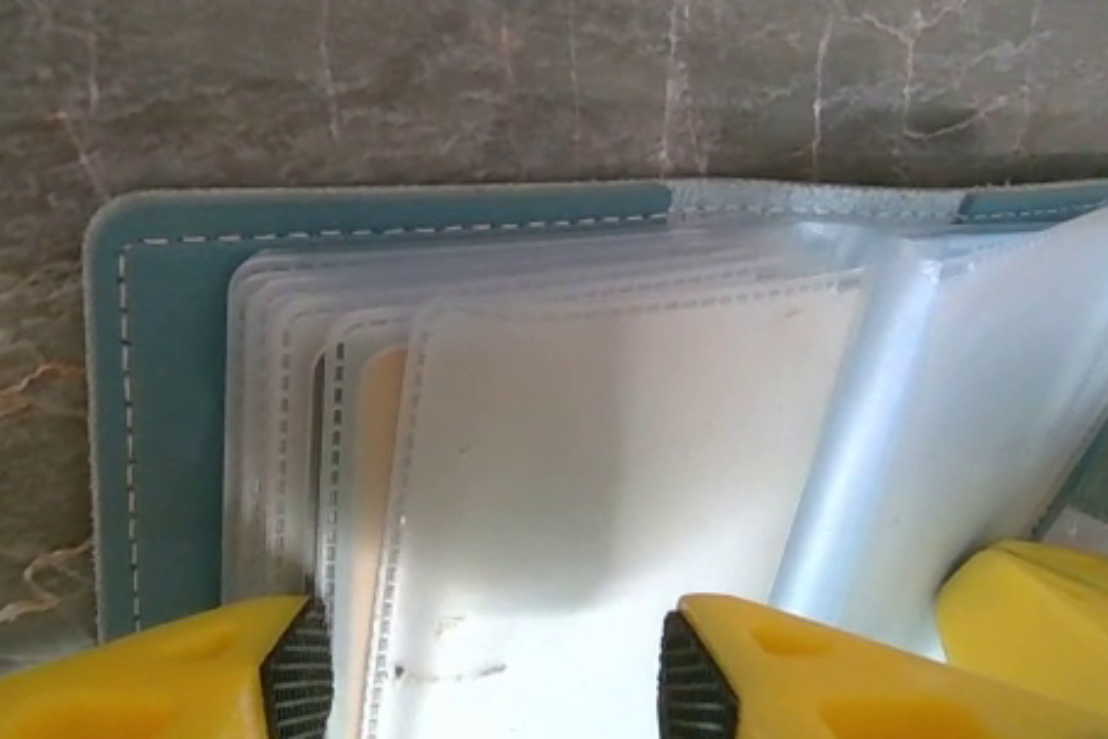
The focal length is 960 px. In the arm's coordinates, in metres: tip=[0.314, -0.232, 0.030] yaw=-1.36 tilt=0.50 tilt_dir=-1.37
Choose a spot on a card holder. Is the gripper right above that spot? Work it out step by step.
Card holder: at (150, 403)
Spot straight below the gripper: (473, 613)
Gap right in the image ≈ -0.024 m
Gap up in the image ≈ 0.026 m
Image right, in the arm's axes = (cos(yaw), sin(yaw)) = (cos(-1.36), sin(-1.36)) = (0.209, -0.978)
Image up, in the arm's axes = (-sin(yaw), cos(yaw)) = (0.978, 0.209)
Move = gap right × image right + gap up × image up = -0.024 × (0.209, -0.978) + 0.026 × (0.978, 0.209) = (0.020, 0.029) m
Target = tip + move = (0.314, -0.232) + (0.020, 0.029) = (0.334, -0.203) m
Distance to move = √(0.020² + 0.029²) = 0.035 m
Lined up (within 0.02 m)? 0.035 ≥ 0.02, so no
